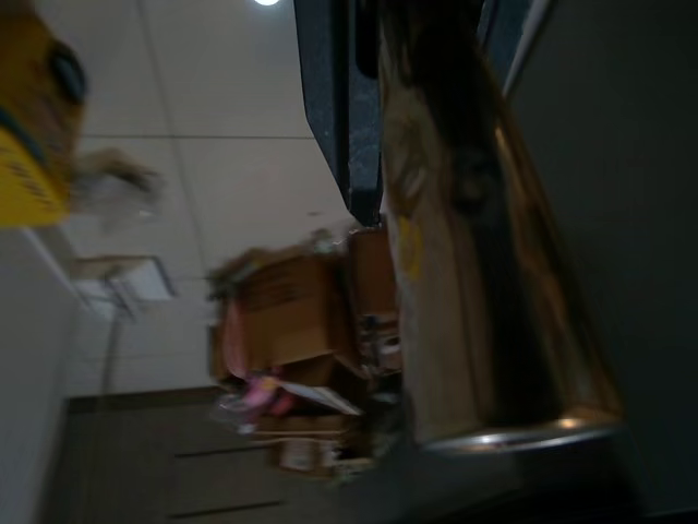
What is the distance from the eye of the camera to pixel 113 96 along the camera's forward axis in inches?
32.18

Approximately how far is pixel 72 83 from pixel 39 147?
188 mm

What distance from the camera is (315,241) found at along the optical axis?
1.19 metres

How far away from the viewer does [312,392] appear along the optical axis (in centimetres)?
111.3

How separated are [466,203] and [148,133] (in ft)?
3.15

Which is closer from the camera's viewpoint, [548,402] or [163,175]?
[548,402]

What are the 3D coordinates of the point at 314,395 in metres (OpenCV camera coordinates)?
(-0.087, 0.334, 1.142)

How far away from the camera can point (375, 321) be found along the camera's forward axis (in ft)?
3.58

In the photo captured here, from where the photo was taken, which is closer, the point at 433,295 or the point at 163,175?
the point at 433,295

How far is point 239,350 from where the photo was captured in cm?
112.0

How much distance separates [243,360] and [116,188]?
1.671ft

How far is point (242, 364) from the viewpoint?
43.86 inches

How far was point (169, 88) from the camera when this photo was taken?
0.82m

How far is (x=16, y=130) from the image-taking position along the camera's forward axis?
596 millimetres

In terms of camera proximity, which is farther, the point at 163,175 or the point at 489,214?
the point at 163,175

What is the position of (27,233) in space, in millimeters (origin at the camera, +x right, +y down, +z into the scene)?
(-693, -79, 927)

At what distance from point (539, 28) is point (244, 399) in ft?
3.38

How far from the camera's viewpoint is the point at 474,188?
0.06 metres

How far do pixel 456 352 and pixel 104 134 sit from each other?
3.284ft

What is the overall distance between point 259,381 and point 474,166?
107.3 cm

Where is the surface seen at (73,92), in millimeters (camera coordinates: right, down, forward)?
(-493, -319, 770)
